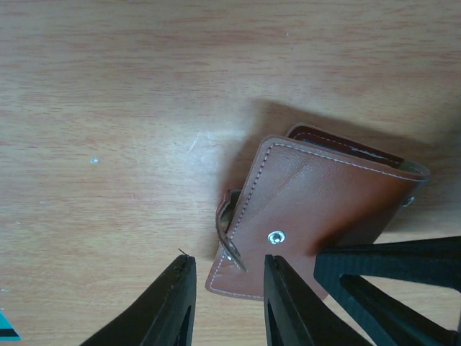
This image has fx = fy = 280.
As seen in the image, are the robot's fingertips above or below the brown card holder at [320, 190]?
below

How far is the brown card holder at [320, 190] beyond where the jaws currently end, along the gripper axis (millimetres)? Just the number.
39

